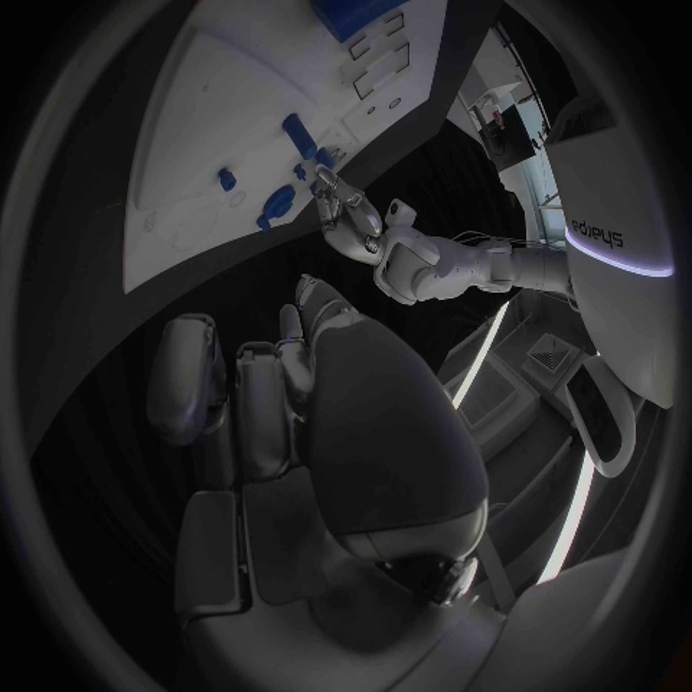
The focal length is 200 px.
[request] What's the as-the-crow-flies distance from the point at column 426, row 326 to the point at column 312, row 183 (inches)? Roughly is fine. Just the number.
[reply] 40
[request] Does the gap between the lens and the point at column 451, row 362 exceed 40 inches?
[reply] Yep.
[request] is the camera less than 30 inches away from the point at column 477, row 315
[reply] Nope.
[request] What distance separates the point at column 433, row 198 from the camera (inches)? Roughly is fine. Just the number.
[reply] 39
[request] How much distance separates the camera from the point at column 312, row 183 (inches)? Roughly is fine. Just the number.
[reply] 13
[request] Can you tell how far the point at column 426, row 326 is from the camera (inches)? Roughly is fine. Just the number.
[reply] 45
